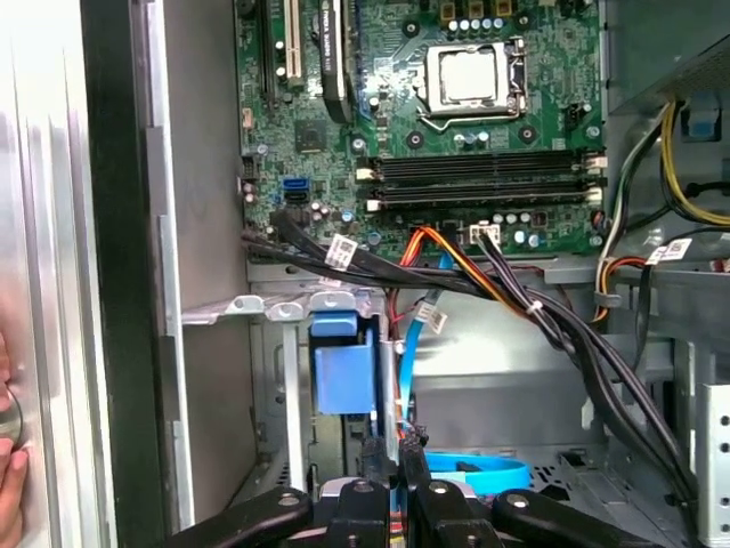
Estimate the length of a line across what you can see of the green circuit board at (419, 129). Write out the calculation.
True size: about 24.2 cm
Opposite edges: (242, 129), (601, 129)
Size in the image = 601 - 242 = 359 px
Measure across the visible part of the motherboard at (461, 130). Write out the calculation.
True size: about 24.4 cm
Opposite edges: (241, 130), (602, 130)
Size in the image = 602 - 241 = 361 px
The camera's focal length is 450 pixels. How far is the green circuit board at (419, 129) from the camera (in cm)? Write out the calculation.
Depth = focal length * true size / size in the image = 450 * 24.2 / 359 = 30.3 cm
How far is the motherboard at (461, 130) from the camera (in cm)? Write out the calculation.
Depth = focal length * true size / size in the image = 450 * 24.4 / 361 = 30.4 cm
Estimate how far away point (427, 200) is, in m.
0.281
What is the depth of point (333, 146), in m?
0.308
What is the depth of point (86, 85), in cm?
15.6
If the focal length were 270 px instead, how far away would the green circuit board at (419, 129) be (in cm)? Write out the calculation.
Depth = focal length * true size / size in the image = 270 * 24.2 / 359 = 18.2 cm
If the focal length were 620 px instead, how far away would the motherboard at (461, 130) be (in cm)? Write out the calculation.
Depth = focal length * true size / size in the image = 620 * 24.4 / 361 = 41.9 cm
